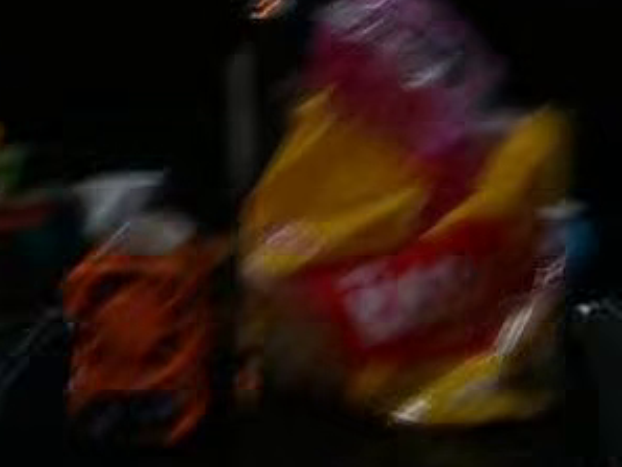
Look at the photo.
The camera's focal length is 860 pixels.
Looking at this photo, what's the depth of the point at column 474, row 290? Use centimeters. Number only.
41.3
Compute the norm of the vector from the point at column 336, row 264 to the point at column 279, row 241. Use centimeters. Number only.
3.5
Work out how far the point at column 344, row 120 is from the point at column 298, row 156. Use centimeters. Number only.
3.1
Distance of the point at column 336, row 264 from the lens? Use centimeters. Number only.
42.7
